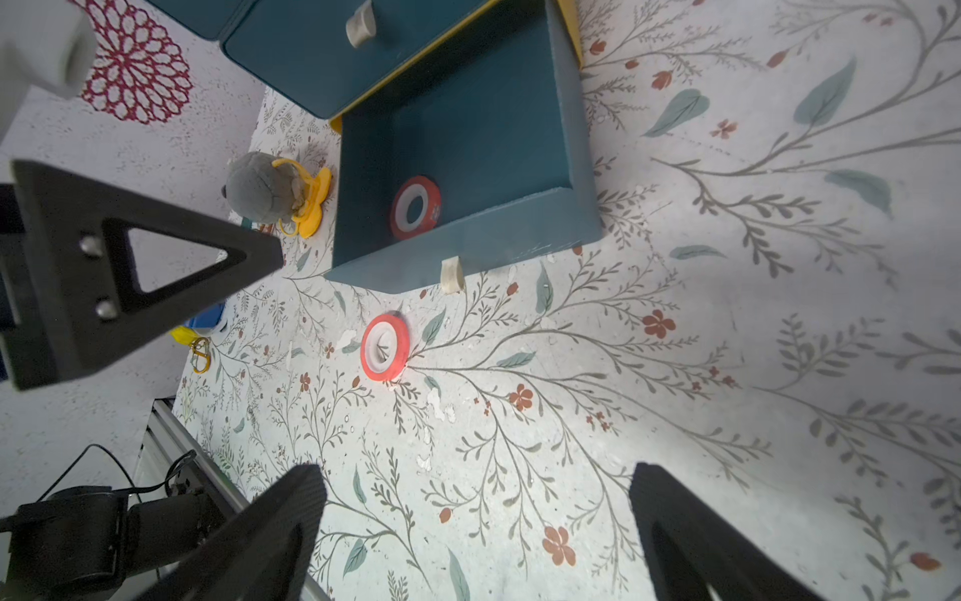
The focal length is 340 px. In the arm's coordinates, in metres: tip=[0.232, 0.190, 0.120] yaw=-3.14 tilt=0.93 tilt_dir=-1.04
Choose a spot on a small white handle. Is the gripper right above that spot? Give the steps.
Small white handle: pixel (362, 26)
Going straight down, the gripper lands at: (594, 448)
Error right in the picture ~ -0.067 m
Error up in the picture ~ 0.200 m
Picture right, in the arm's axes = (cos(yaw), sin(yaw)) = (cos(-3.14), sin(-3.14)) = (-1.000, -0.002)
Picture up, in the arm's axes = (-sin(yaw), cos(yaw)) = (0.002, -1.000)
Move = error right * picture right + error up * picture up = -0.067 * (-1.000, -0.002) + 0.200 * (0.002, -1.000) = (0.067, -0.200) m
Target = tip + move = (0.232, 0.190) + (0.067, -0.200) = (0.299, -0.010) m
Length of the move = sqrt(0.067**2 + (-0.200)**2) = 0.211 m
Lined up (within 0.02 m)? 0.211 >= 0.02, so no
